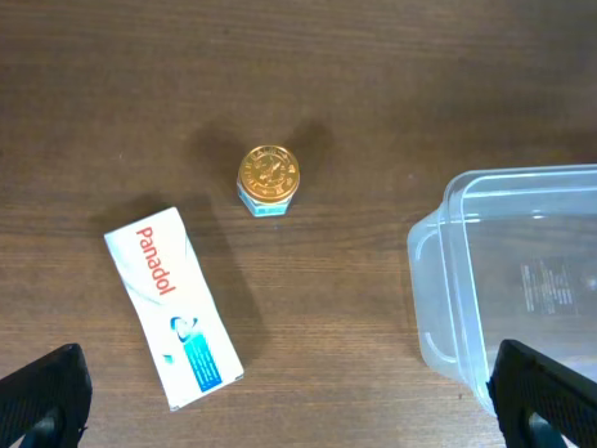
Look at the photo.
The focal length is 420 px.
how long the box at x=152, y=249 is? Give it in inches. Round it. Best guess, 5 in.
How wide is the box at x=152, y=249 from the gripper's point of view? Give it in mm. It's about 46 mm across.
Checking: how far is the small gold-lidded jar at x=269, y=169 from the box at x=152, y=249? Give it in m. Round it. It comes to 0.09 m.
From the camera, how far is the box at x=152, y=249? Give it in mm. Depth: 275 mm.
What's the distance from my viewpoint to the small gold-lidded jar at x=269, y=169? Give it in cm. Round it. Maybe 27 cm.
